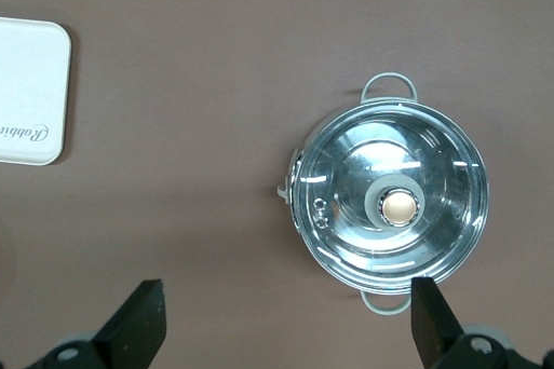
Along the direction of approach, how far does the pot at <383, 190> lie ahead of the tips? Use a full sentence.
The along-axis distance from the fingertips to the pot at <383, 190> works out to 0.302 m.
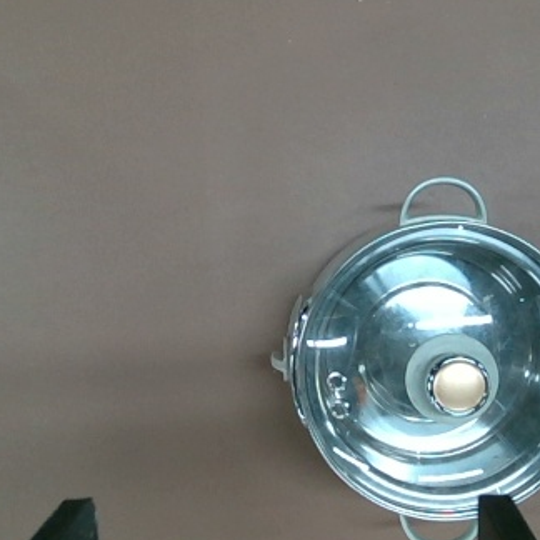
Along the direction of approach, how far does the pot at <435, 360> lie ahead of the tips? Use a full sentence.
The along-axis distance from the fingertips to the pot at <435, 360> works out to 0.301 m.
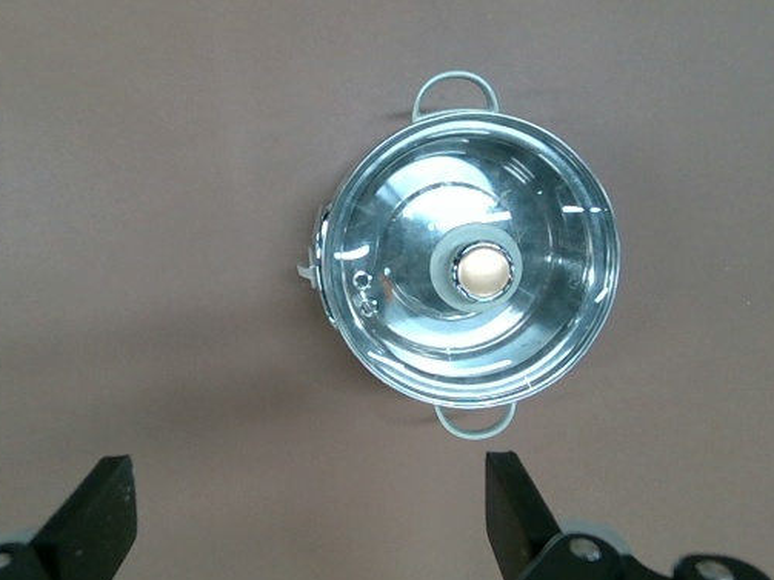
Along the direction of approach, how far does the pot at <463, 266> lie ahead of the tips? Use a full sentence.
The along-axis distance from the fingertips to the pot at <463, 266> works out to 0.265 m.
